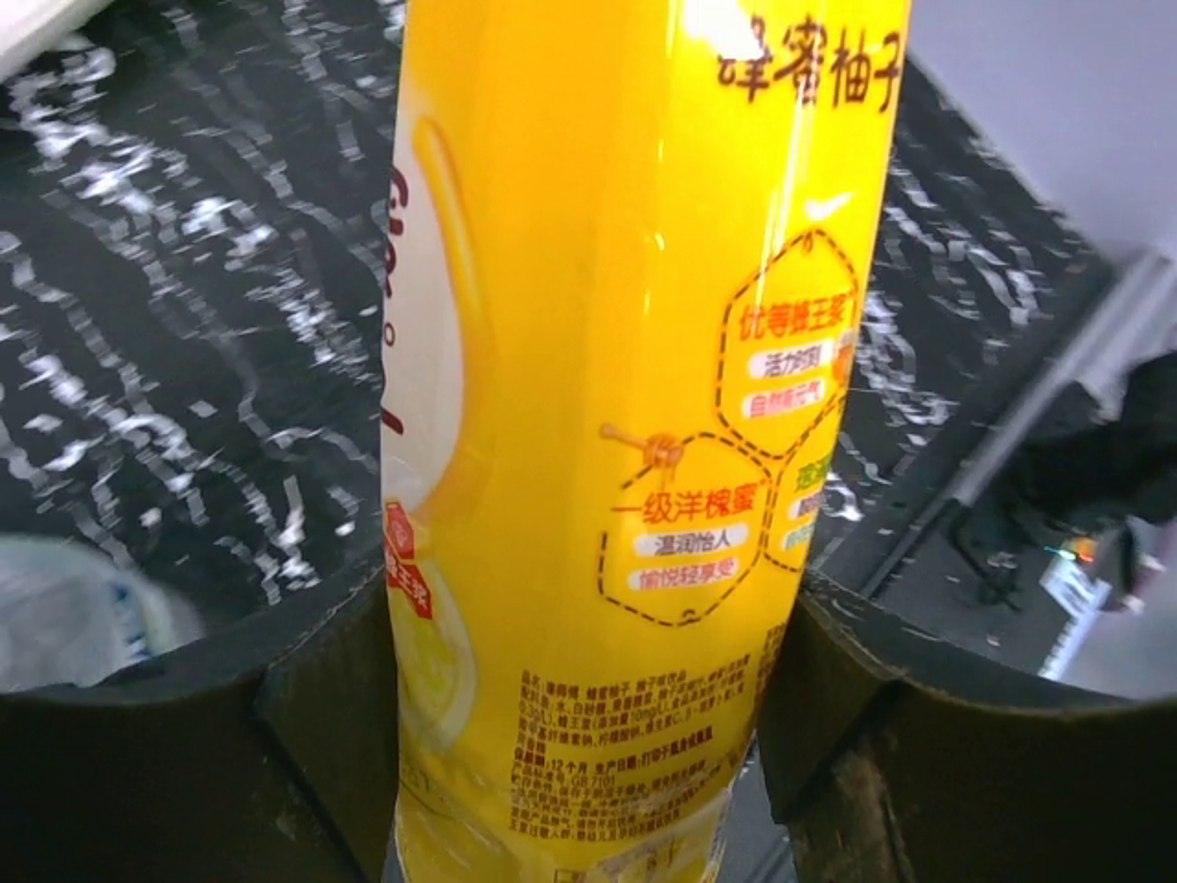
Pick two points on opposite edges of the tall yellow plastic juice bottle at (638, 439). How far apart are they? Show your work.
True size ≈ 5.3 cm
Edge pixels: (382, 426), (832, 450)
Size in pixels = √((832 − 382)² + (450 − 426)²) = 451 px
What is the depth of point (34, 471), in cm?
33.5
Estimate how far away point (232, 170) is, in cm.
41.0
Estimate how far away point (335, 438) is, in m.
0.383
